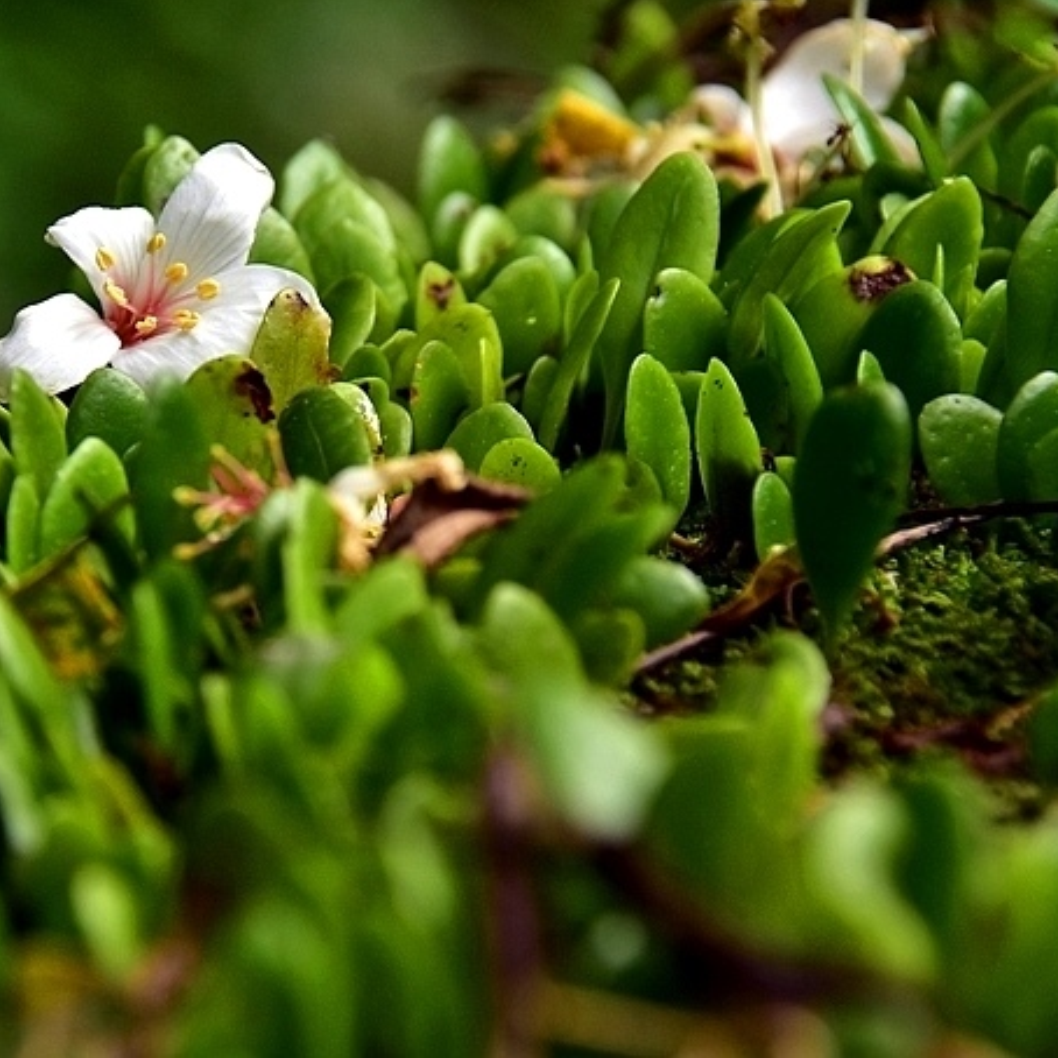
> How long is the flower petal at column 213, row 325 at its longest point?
Maybe 2.2 centimetres.
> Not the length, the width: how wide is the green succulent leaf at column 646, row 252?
Looks like 1.4 centimetres.
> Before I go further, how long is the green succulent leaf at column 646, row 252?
Looks like 3.4 centimetres.
